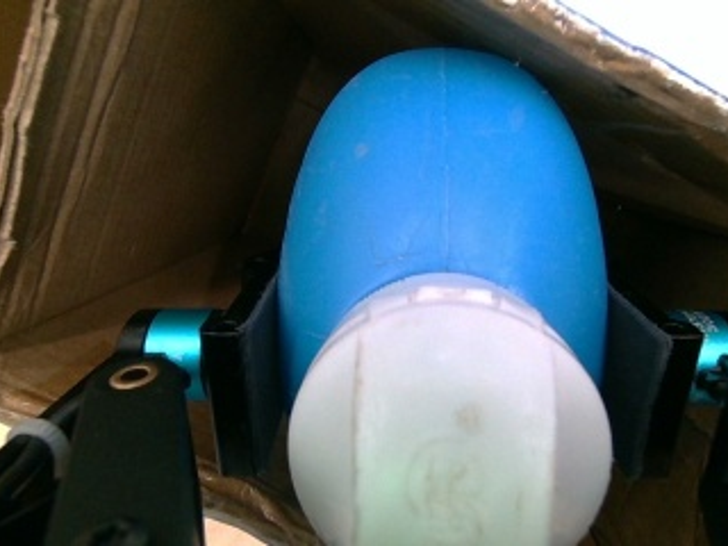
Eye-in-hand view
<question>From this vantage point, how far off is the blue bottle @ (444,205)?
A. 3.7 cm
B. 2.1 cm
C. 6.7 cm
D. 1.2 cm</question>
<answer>C</answer>
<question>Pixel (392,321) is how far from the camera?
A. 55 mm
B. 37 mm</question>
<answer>A</answer>
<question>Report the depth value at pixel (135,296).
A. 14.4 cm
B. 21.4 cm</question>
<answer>A</answer>
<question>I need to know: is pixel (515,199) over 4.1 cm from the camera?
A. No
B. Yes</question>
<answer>B</answer>
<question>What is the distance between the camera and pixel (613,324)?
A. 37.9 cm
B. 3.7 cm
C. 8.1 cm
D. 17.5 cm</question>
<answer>C</answer>
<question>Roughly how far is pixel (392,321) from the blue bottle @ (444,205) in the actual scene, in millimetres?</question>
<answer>21 mm</answer>
